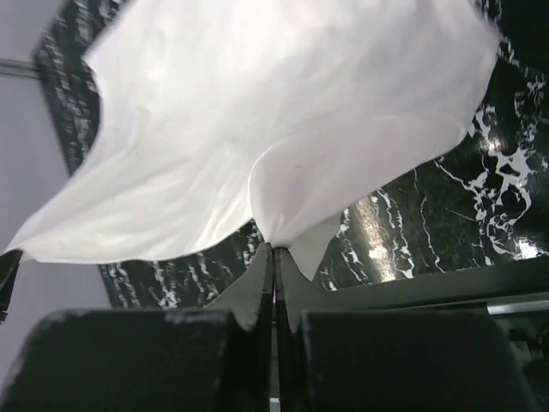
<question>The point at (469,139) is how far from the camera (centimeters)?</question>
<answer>approx. 33.8 centimeters</answer>
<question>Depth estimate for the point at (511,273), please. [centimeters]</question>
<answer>approx. 34.0 centimeters</answer>
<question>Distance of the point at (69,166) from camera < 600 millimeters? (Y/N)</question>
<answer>N</answer>
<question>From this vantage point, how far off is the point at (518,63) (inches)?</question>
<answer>approx. 12.0 inches</answer>
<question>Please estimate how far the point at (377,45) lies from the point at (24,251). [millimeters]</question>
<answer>approx. 525 millimeters</answer>
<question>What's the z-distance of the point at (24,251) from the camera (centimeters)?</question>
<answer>approx. 46.5 centimeters</answer>
